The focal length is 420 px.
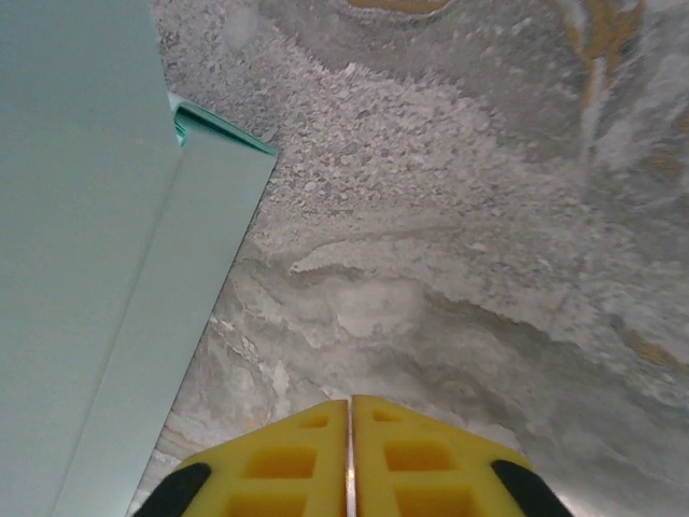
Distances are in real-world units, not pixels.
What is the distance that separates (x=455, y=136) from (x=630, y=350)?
0.205 feet

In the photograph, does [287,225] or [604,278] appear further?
[287,225]

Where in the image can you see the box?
(87,270)

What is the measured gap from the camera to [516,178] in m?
0.098

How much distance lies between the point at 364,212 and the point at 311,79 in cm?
4.1

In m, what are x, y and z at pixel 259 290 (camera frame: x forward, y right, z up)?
(0.126, -0.026, -0.009)

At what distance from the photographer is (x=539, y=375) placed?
3.86 inches

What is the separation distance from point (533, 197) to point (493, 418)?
54mm

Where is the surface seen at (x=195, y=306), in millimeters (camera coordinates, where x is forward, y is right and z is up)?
(125, -45, -14)

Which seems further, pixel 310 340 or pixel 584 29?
pixel 310 340

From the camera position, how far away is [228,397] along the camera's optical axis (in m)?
0.132

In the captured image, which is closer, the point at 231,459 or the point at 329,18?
the point at 231,459

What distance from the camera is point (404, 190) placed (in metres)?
0.109

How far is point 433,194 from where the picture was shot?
4.17 inches

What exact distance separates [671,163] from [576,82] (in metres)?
0.026

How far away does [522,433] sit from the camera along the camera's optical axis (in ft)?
0.328

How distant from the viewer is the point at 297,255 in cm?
12.1

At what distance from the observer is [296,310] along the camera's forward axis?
12.2 centimetres
